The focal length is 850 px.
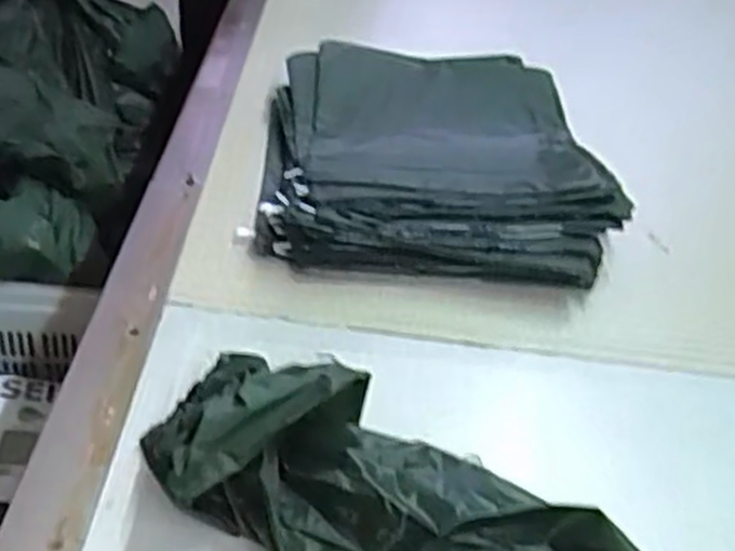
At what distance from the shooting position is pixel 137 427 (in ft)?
1.826

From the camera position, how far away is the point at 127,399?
578mm

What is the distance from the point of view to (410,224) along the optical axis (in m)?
0.714

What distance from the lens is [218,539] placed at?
0.511 m

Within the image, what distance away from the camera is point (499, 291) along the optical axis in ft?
2.395

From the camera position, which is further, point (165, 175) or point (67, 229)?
point (67, 229)

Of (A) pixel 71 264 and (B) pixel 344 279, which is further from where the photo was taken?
(A) pixel 71 264

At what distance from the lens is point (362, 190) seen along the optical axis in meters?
0.729

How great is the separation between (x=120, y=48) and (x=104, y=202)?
0.391 metres

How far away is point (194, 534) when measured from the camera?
515 millimetres

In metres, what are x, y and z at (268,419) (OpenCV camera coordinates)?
(-0.055, 0.080, 0.475)

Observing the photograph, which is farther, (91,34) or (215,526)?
(91,34)

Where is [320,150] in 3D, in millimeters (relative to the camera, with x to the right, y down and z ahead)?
(-46, -122, 834)

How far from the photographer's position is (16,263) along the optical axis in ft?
3.996

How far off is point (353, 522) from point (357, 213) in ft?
0.959

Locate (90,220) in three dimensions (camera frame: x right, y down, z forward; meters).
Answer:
(-0.417, -0.082, 1.281)

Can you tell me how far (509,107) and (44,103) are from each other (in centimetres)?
80.6

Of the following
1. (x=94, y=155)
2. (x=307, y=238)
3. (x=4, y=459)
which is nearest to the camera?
(x=307, y=238)

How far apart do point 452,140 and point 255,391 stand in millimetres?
473

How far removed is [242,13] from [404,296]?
2.041 ft

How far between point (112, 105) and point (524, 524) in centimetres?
121.7

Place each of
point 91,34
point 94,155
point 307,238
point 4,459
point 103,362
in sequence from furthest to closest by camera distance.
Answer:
point 91,34 → point 94,155 → point 4,459 → point 307,238 → point 103,362

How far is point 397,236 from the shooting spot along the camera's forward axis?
0.706m
